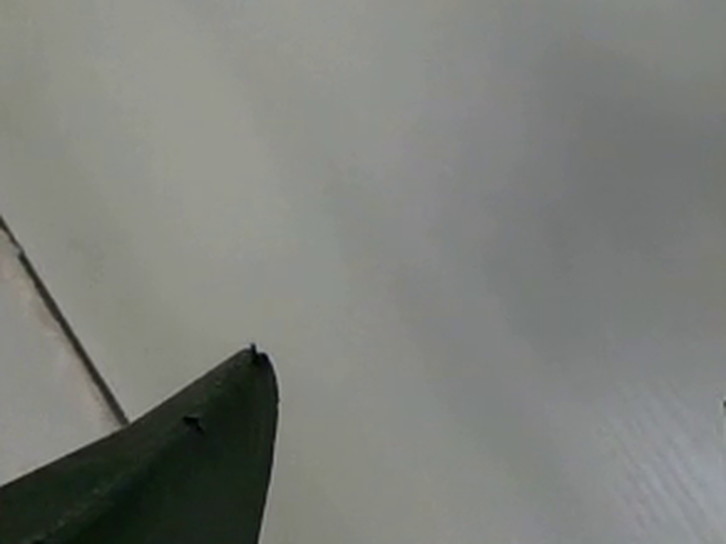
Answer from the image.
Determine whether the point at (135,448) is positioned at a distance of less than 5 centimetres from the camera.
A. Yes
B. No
B
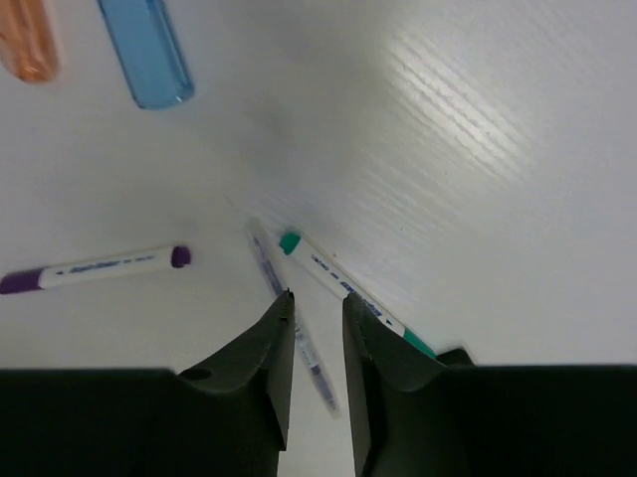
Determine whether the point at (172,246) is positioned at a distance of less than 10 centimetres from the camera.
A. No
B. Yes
A
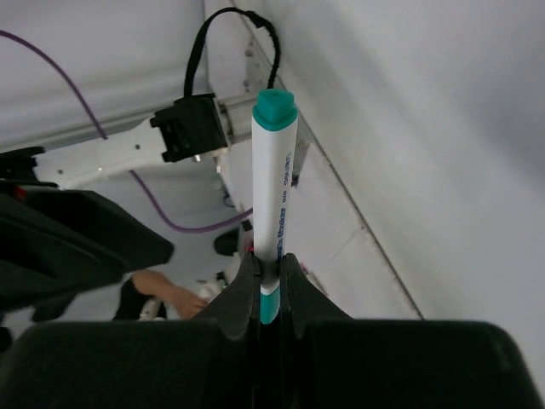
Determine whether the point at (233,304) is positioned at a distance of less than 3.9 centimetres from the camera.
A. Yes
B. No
B
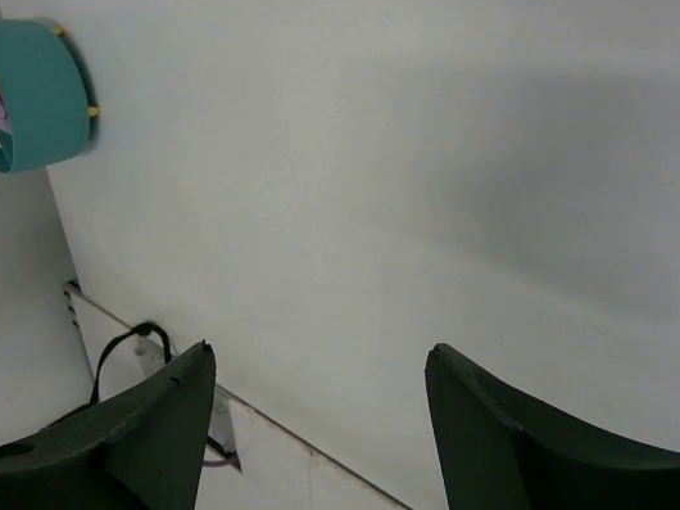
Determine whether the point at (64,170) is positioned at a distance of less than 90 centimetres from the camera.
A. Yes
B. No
A
